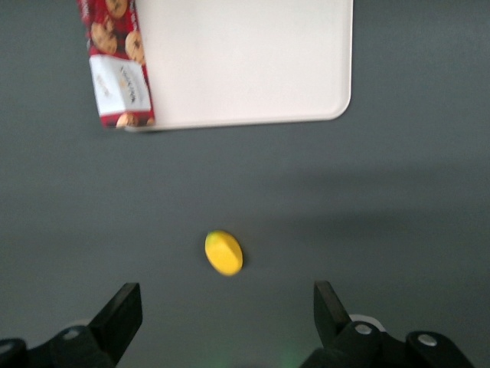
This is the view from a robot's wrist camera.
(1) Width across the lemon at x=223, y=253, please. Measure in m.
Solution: 0.084m.
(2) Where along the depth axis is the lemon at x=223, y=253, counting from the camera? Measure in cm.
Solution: 50.6cm.
